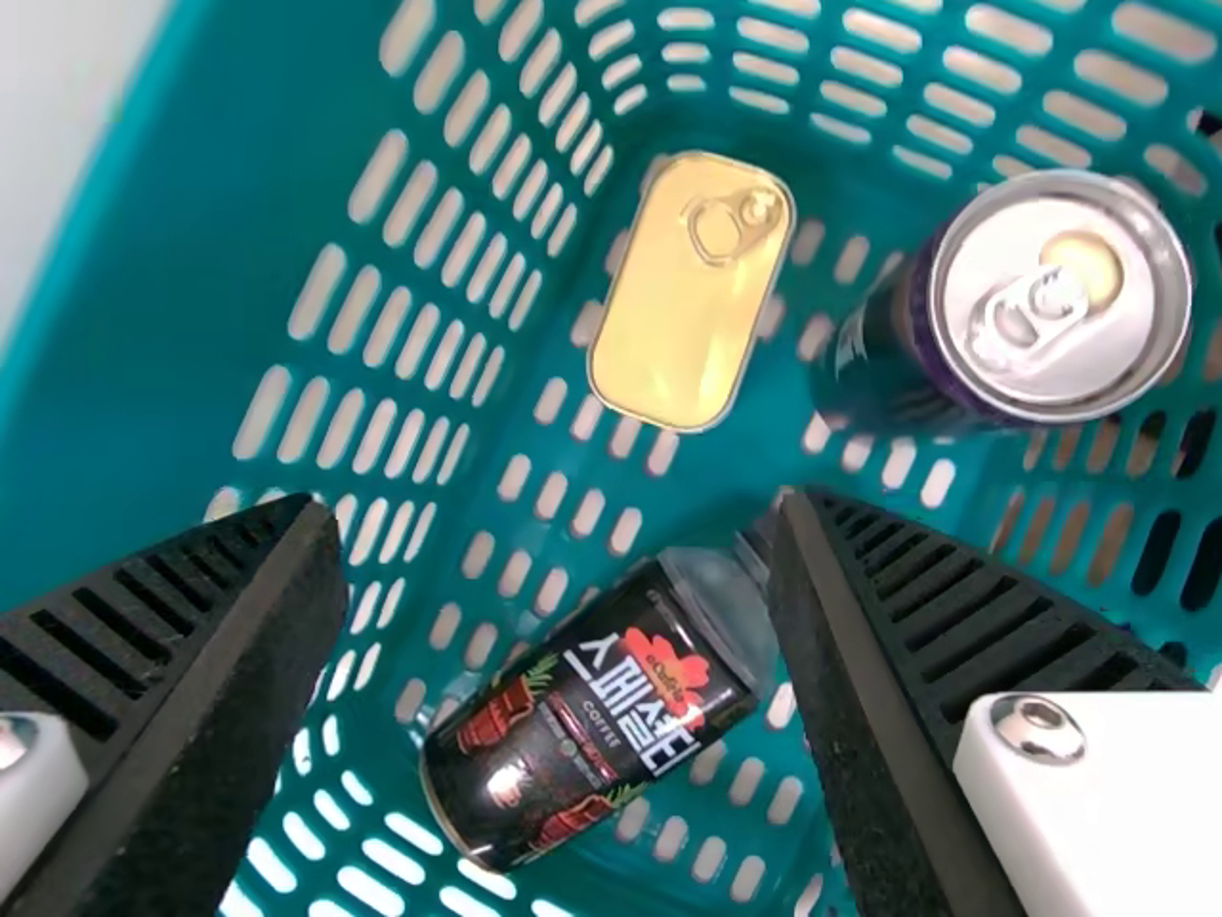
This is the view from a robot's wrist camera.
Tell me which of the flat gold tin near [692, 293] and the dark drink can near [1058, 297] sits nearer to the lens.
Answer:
dark drink can
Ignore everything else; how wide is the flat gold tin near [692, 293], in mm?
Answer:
54
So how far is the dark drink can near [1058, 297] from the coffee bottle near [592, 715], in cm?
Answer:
18.5
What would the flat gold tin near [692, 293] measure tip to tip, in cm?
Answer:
10.1
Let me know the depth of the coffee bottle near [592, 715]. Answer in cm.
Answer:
25.2
